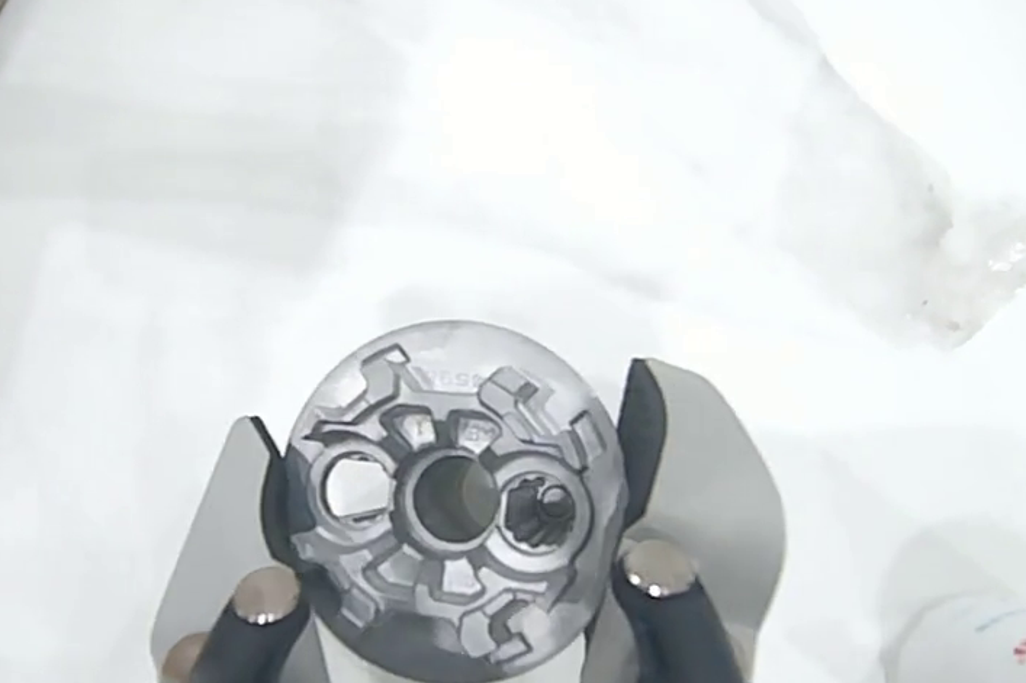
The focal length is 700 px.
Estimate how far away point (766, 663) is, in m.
0.163
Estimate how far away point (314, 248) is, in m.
0.192
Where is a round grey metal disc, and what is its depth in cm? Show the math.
Position in the image: (453, 464)
Edges: (439, 323), (475, 682)
Size in pixels = √((475 - 439)² + (682 - 323)²) = 361 px
Physical size ≈ 5.6 cm
Distance = focal length × physical size / size in pixels = 700 × 5.6 / 361 = 10.9 cm
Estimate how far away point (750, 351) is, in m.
0.169
